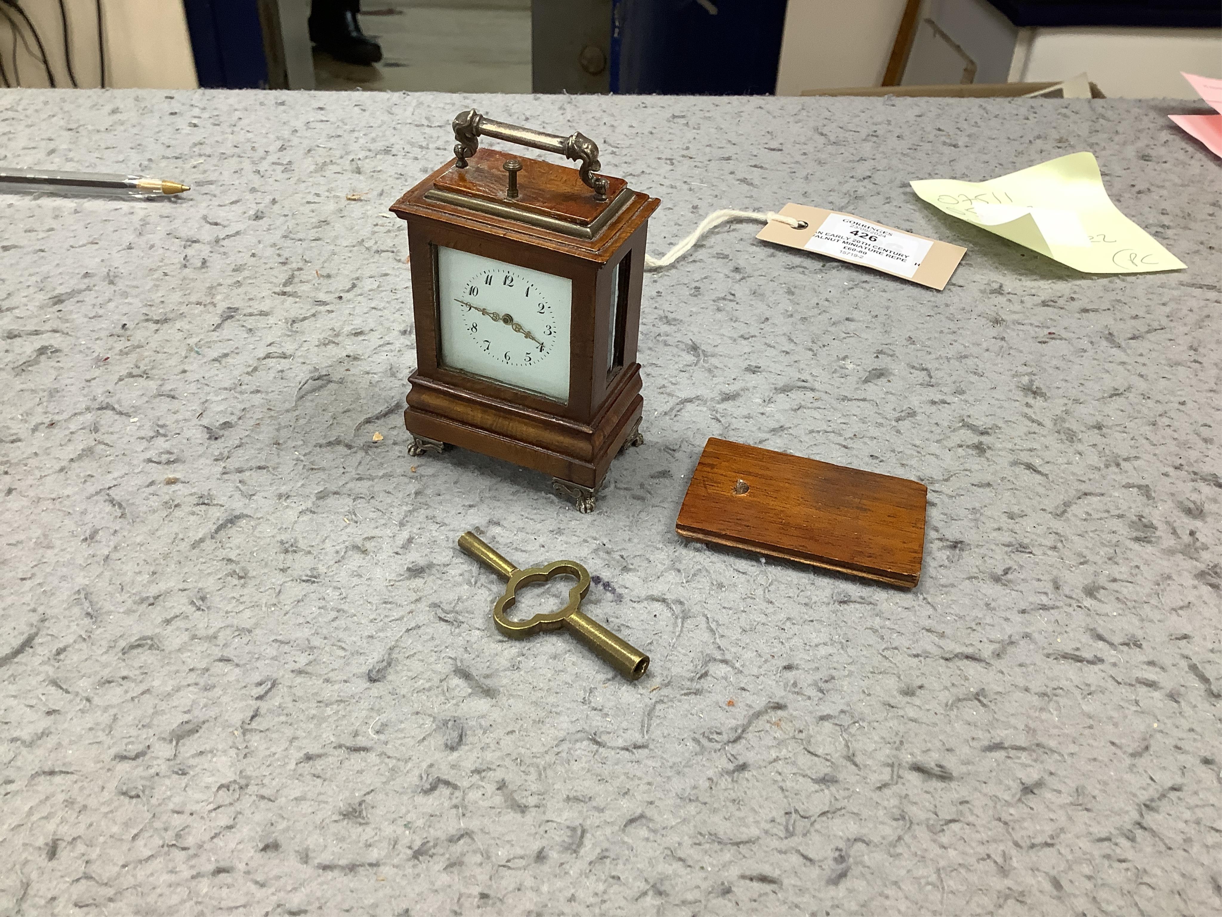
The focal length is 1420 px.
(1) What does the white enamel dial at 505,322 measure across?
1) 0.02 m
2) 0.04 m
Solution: 2
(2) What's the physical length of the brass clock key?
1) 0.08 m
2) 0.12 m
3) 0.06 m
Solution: 3
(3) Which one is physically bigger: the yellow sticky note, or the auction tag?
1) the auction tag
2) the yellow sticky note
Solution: 2
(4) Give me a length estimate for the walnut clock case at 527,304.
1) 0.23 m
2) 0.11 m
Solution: 2
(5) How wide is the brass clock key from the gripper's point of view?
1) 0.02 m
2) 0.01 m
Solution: 1
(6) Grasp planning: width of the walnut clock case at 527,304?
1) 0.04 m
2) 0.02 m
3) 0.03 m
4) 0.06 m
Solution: 4
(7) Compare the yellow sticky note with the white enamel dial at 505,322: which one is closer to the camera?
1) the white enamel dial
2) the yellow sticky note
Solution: 1
